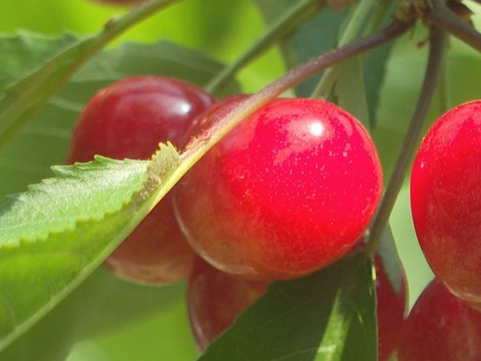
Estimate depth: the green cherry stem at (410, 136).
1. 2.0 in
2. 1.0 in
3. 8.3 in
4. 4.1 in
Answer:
3.
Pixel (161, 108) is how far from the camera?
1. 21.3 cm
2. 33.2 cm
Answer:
1.
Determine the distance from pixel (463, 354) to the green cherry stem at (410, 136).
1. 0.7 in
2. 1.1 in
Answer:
2.
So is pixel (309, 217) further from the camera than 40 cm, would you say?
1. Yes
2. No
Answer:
2.
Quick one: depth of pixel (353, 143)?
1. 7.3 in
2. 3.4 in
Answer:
1.
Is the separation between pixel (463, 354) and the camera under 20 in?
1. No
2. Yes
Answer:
2.
